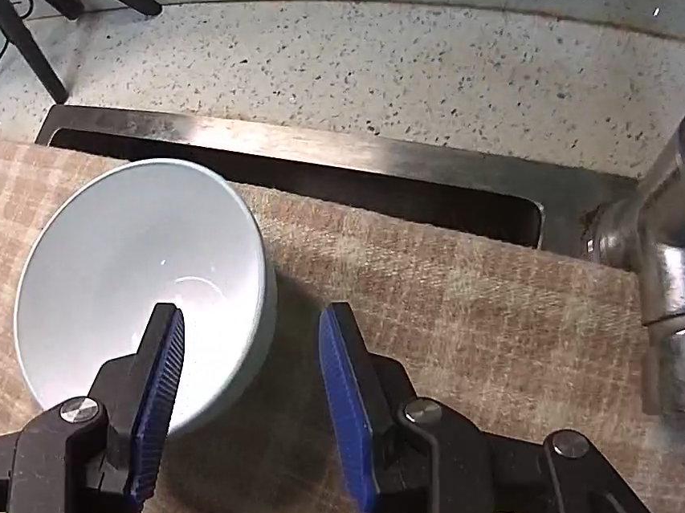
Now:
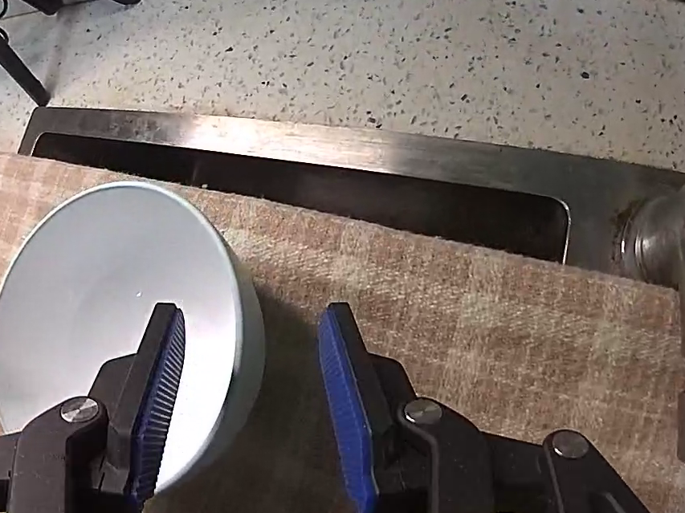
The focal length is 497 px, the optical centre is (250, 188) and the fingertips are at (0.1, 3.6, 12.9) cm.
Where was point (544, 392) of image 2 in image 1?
[520, 358]
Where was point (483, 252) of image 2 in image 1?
[467, 236]
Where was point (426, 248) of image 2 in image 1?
[417, 232]
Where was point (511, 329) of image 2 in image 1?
[490, 301]
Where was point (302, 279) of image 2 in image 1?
[307, 257]
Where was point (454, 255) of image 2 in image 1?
[442, 238]
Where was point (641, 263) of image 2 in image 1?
[605, 255]
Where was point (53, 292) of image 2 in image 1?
[75, 265]
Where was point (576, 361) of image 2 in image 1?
[548, 331]
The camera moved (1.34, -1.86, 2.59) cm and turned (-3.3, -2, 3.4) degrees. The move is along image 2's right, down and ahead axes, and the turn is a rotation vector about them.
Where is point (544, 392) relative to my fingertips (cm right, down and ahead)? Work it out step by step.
Same point in image 1: (520, 358)
Lens distortion: too large to triangulate
Depth: about 13.2 cm
Right of the camera: about 9.7 cm
Down from the camera: about 6.7 cm
Offset = (right, down, depth) - fingertips = (9.7, 6.7, 13.2) - (0.1, 3.6, 12.9) = (9.6, 3.1, 0.3) cm
Would the fingertips close on that exact spot? no
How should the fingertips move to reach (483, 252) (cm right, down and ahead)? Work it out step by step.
Same point in image 1: (467, 236)
Lens distortion: large, but it has little effect on this depth
Corrected for the turn = (467, 236) rotated by (3.3, 2, -3.4) degrees = (489, 194)
Disparity in y = 194 - 252 = -58 px
Pixels from centre = 194 - 188 = 6 px
Depth = (focal length * move down - pixels from centre * move ahead) / disparity = (497 * (-1.86) - 6 * 2.59) / (-58) = (-924.42 - 15.54) / (-58) = -939.96 / (-58) = 16.2 cm
Right of the camera: about 8.3 cm
Down from the camera: about 2.3 cm
Offset = (right, down, depth) - fingertips = (8.3, 2.3, 16.2) - (0.1, 3.6, 12.9) = (8.2, -1.3, 3.3) cm
Would the fingertips close on that exact spot? no
